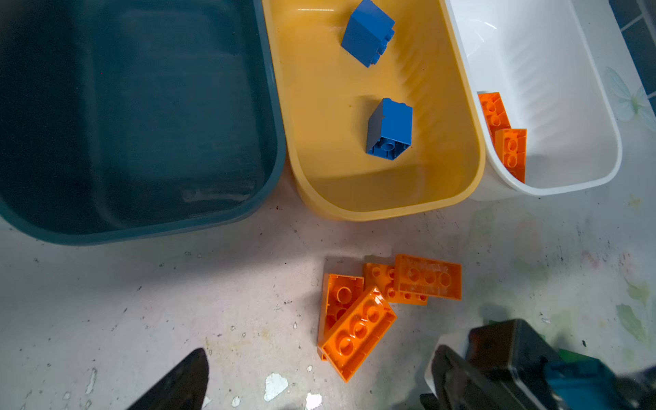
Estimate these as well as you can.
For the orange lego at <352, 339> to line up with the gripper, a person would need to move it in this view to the left.
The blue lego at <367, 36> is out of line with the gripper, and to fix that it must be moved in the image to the left.
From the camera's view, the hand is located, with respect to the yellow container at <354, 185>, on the left.
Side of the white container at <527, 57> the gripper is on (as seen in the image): left
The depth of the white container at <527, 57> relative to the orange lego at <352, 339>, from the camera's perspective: farther.
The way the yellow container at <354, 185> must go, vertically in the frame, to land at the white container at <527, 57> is up.
